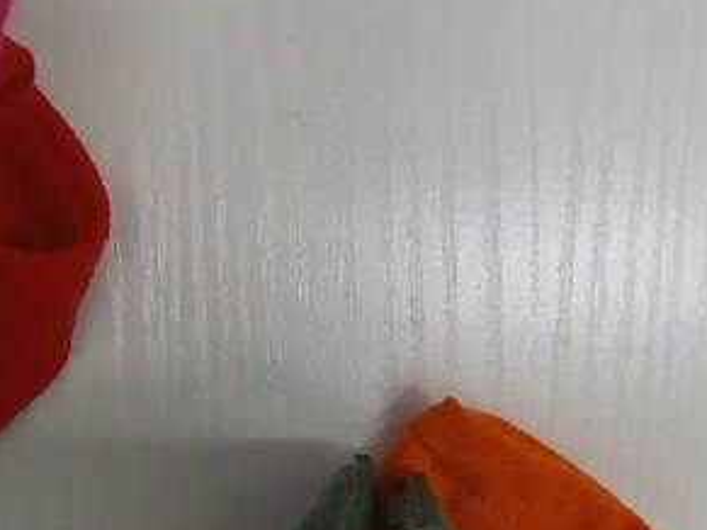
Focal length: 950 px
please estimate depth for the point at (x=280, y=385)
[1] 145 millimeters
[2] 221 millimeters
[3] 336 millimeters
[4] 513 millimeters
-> 1
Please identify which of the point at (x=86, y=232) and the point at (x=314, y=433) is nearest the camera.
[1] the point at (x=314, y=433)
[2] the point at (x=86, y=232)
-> 2
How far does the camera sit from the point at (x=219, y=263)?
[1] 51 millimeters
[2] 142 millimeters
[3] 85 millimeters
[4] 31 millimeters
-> 2
